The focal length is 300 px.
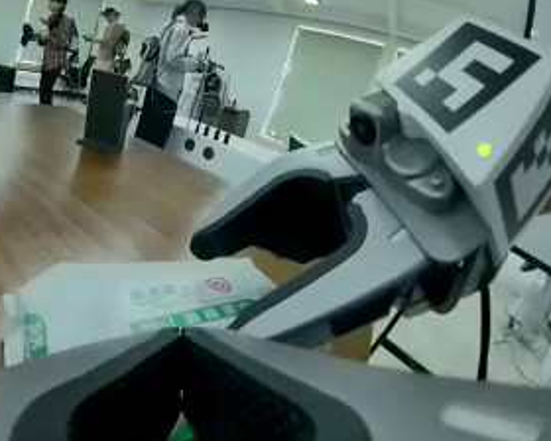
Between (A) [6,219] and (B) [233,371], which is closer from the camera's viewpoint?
(B) [233,371]

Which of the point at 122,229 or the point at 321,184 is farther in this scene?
the point at 122,229

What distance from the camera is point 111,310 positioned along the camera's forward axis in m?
0.144

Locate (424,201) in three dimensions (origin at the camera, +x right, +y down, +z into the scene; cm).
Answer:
(6.4, -0.7, 13.2)

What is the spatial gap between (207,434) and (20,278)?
191 mm

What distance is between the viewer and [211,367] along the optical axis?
0.090m

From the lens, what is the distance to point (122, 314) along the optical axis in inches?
5.71

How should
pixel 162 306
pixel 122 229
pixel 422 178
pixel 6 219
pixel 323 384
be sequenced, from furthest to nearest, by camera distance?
1. pixel 122 229
2. pixel 6 219
3. pixel 162 306
4. pixel 422 178
5. pixel 323 384

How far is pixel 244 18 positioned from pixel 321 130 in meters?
2.294

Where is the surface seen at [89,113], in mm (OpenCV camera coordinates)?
(-369, -218, 495)

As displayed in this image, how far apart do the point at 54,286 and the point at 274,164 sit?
0.517 feet

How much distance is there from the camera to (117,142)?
53.5cm

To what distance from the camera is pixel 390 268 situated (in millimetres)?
126

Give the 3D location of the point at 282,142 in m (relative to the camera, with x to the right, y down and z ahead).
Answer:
(0.142, -1.220, 4.743)

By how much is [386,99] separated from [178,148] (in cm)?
234.6

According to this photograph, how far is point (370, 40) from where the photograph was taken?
13.575 ft

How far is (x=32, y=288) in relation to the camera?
0.450 ft

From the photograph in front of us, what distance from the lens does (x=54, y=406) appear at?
0.049 meters

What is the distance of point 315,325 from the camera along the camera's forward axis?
12.4 centimetres

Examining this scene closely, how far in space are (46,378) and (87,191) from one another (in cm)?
35.8

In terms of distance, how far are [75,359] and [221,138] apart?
2.326 meters

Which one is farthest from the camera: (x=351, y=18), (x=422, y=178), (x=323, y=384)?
(x=351, y=18)
